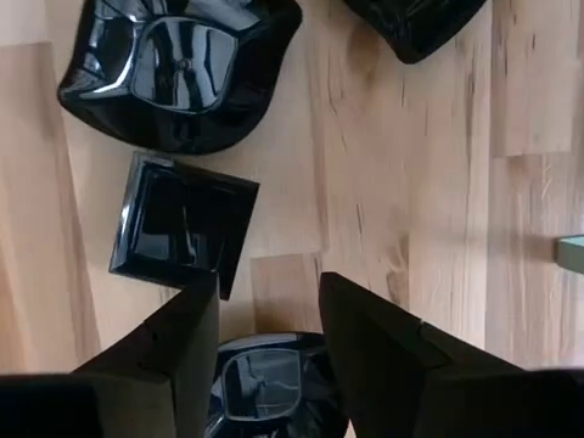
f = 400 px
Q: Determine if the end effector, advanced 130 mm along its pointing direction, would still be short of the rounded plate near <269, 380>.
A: no
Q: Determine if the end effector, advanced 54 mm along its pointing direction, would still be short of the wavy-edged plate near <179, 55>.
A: yes
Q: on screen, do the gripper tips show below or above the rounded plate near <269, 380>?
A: The gripper tips appear above the rounded plate near <269, 380> in the image.
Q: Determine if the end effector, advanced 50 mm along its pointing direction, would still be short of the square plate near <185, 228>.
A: yes
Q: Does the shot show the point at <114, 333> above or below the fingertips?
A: In the shot, the point at <114, 333> is below the fingertips.
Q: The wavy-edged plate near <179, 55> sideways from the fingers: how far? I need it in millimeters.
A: It's 35 mm left.
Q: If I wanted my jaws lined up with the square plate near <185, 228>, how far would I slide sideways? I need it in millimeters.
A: My estimate is 37 mm left.
